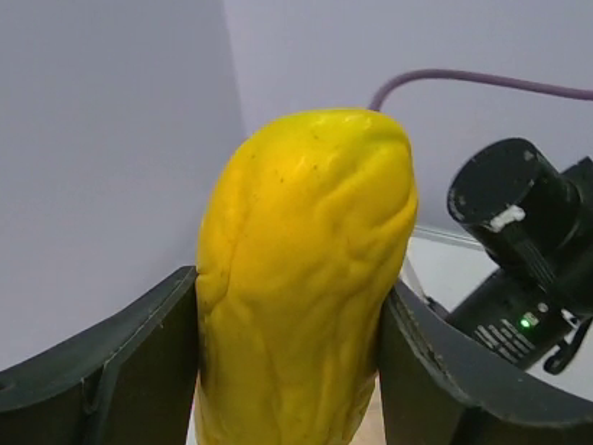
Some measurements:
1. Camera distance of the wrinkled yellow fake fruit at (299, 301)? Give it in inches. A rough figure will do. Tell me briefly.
Depth: 5 inches.
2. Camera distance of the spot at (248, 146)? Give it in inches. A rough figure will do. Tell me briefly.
Depth: 5 inches.
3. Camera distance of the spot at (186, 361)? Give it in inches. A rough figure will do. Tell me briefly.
Depth: 5 inches.
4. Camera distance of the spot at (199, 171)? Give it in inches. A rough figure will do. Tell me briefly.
Depth: 34 inches.
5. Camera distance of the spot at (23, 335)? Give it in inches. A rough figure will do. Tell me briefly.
Depth: 23 inches.
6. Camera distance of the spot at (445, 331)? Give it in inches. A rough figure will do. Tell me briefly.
Depth: 4 inches.
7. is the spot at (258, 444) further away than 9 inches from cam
no
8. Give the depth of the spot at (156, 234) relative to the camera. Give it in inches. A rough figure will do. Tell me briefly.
The camera is 31 inches from the spot at (156, 234).
